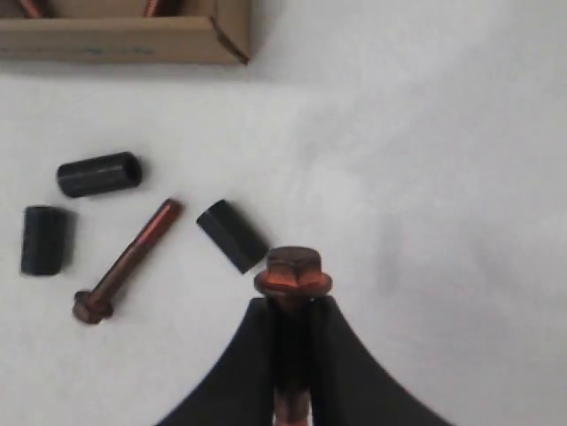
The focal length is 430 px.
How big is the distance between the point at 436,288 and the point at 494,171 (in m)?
0.055

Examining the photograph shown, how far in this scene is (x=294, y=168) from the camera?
0.194 metres

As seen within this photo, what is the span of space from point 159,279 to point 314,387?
131mm

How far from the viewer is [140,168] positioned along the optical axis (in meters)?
0.202

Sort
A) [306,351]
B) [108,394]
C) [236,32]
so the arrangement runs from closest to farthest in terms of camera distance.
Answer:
[306,351] → [236,32] → [108,394]

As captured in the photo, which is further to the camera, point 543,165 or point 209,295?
point 209,295

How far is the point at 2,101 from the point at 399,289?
0.669 feet

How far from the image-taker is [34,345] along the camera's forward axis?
0.721 feet

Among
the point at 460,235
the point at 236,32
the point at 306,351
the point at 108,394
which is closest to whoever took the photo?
the point at 306,351

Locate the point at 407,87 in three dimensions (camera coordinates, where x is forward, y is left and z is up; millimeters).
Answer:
(184, -50, 45)

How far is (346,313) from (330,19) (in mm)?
128

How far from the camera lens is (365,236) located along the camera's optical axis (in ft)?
0.633

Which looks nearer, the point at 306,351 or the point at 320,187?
the point at 306,351

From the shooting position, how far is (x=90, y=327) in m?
0.215

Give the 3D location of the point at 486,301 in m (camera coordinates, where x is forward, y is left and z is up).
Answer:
(0.189, -0.086, -0.046)

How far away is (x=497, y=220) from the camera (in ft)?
0.606

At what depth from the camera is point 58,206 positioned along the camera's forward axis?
8.30 inches

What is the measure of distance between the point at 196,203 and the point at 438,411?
0.143 meters

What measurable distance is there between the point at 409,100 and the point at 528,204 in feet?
0.214

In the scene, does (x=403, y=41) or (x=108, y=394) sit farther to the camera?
(x=108, y=394)

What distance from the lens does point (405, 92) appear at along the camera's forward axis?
0.184 metres

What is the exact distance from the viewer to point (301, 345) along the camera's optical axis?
0.333ft

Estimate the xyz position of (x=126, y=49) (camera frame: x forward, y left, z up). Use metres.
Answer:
(0.167, 0.061, 0.055)
